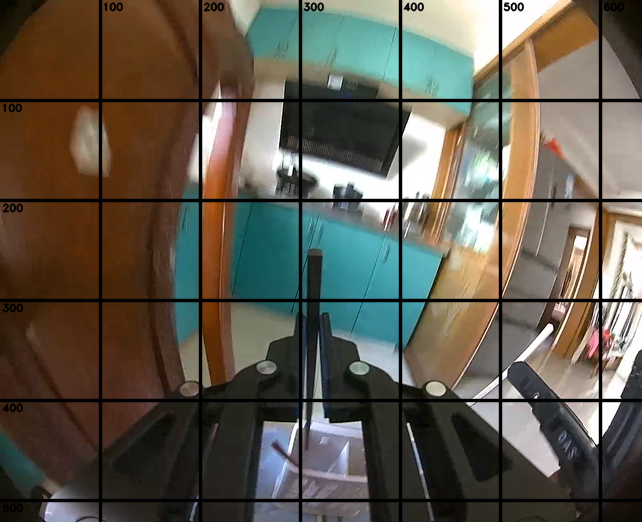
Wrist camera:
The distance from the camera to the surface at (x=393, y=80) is 1.32 metres.
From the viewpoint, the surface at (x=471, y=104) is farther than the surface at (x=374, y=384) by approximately 1.21 metres.
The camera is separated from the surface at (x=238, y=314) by 1.55 metres.
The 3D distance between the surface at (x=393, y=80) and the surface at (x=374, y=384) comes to 1.89 metres.
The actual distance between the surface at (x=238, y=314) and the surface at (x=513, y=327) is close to 1.99 metres.
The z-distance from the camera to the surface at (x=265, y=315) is 1.66 metres.
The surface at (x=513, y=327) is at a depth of 1.30 metres.
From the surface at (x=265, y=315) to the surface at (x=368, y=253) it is 0.81 metres.
